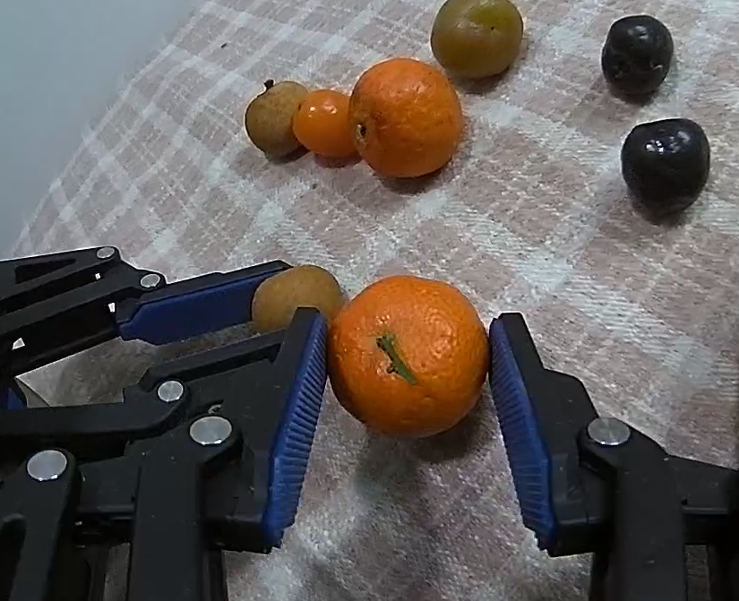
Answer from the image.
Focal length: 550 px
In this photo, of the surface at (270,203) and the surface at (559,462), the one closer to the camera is the surface at (559,462).
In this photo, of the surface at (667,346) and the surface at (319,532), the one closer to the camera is the surface at (667,346).
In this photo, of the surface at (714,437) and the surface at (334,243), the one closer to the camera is the surface at (714,437).
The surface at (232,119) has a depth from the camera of 243mm.
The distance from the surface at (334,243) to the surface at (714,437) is 130mm.
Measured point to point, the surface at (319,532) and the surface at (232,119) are 185mm apart.
